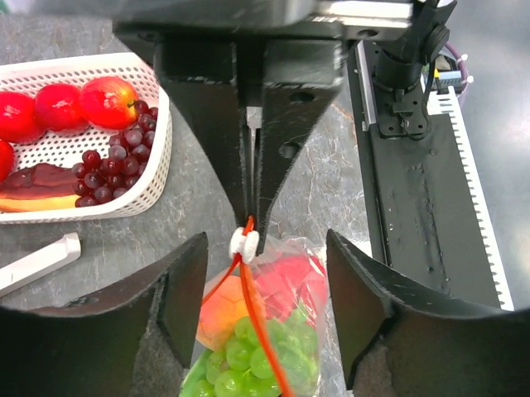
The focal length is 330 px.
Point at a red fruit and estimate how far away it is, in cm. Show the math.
Location: (19, 126)
Edges: (22, 93), (22, 143)
Span in the image = 143 - 93 = 50 px
Physical span ≈ 7.4 cm
Depth = focal length × physical span / span in the image = 330 × 7.4 / 50 = 48.8 cm
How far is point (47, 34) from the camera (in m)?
0.620
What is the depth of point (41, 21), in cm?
63.6
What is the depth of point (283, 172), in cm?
13.3
